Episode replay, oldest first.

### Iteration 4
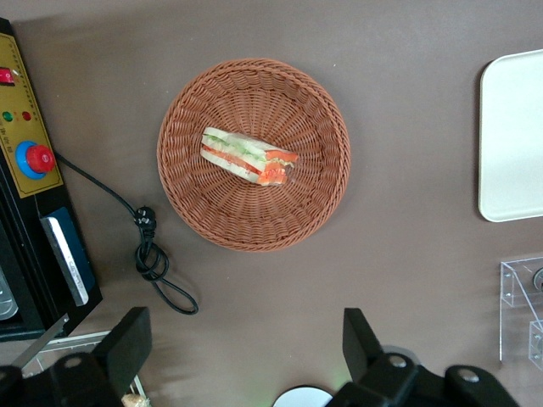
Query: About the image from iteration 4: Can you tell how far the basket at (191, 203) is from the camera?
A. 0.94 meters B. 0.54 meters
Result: B. 0.54 meters

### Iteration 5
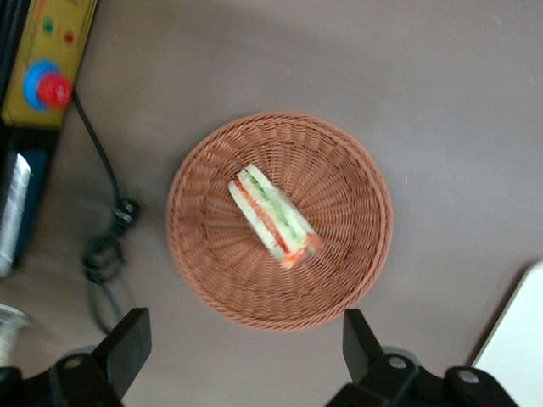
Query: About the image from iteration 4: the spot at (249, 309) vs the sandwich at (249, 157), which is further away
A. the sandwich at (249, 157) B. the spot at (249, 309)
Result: B. the spot at (249, 309)
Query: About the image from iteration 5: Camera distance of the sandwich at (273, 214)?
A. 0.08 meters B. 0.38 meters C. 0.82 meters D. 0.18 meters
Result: B. 0.38 meters

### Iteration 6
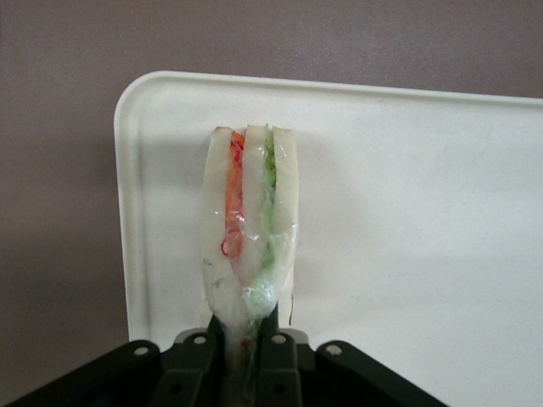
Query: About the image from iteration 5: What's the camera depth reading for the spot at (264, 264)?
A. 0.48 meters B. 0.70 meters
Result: A. 0.48 meters
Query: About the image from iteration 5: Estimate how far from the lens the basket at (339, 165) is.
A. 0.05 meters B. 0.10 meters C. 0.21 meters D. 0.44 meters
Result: D. 0.44 meters
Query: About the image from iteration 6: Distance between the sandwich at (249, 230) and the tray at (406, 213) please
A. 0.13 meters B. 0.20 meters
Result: A. 0.13 meters
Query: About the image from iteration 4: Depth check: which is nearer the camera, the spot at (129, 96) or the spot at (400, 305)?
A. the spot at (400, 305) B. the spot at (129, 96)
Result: B. the spot at (129, 96)
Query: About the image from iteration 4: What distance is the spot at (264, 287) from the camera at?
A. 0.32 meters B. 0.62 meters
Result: B. 0.62 meters
